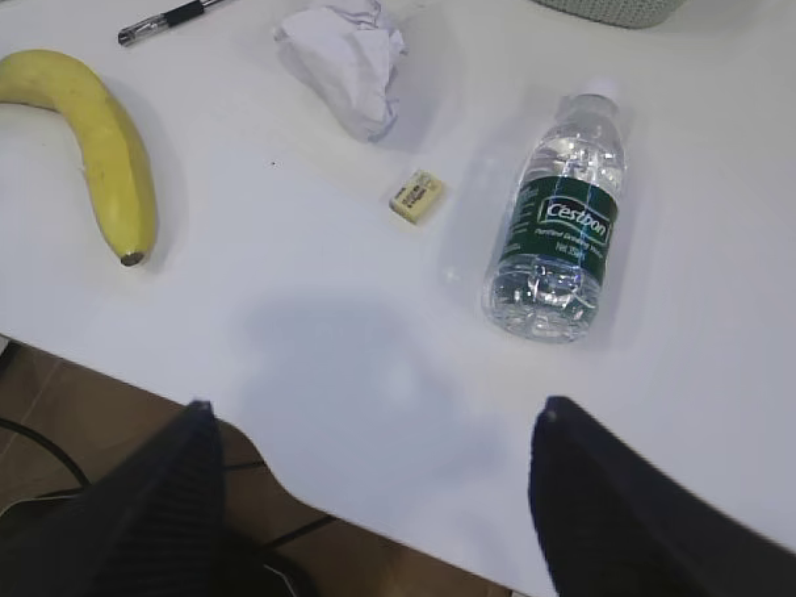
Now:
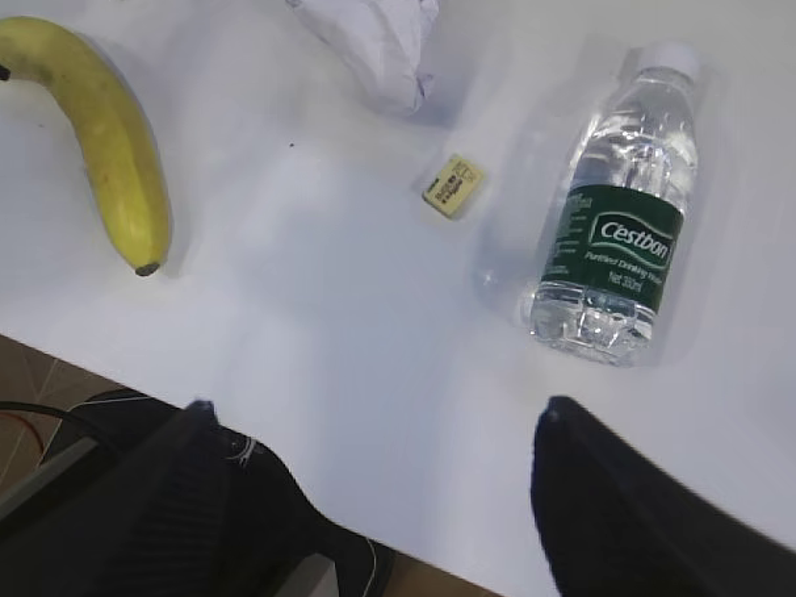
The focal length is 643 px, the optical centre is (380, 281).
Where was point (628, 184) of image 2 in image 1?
[569, 175]
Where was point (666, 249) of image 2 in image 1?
[604, 228]
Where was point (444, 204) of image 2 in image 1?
[410, 208]
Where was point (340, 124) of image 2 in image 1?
[317, 147]
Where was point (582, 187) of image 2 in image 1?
[530, 182]
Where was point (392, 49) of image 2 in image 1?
[364, 71]
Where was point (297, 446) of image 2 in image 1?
[267, 428]
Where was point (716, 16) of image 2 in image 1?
[633, 72]
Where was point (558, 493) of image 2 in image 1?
on the gripper
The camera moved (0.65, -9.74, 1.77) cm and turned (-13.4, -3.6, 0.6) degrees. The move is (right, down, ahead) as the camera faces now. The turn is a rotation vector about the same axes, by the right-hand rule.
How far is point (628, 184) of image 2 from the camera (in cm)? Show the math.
Match in image 1: (569, 175)
Lens distortion: small
Without the rotation = (569, 175) rotated by (13.4, 3.6, -0.6) degrees = (627, 4)
Disparity in y = 4 − 184 = -180 px
Pixels from centre = 4 − 281 = -277 px
Depth = (focal length × move down − pixels from centre × move ahead) ÷ disparity = (643 × (-9.74) − (-277) × 1.77) ÷ (-180) = (-6262.82 − (-490.29)) ÷ (-180) = -5772.53 ÷ (-180) = 32.1 cm
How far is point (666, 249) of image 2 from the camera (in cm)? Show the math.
Match in image 1: (604, 228)
Lens distortion: small
Without the rotation = (604, 228) rotated by (13.4, 3.6, -0.6) degrees = (662, 64)
Disparity in y = 64 − 249 = -185 px
Pixels from centre = 64 − 281 = -217 px
Depth = (focal length × move down − pixels from centre × move ahead) ÷ disparity = (643 × (-9.74) − (-217) × 1.77) ÷ (-185) = (-6262.82 − (-384.09)) ÷ (-185) = -5878.73 ÷ (-185) = 31.8 cm
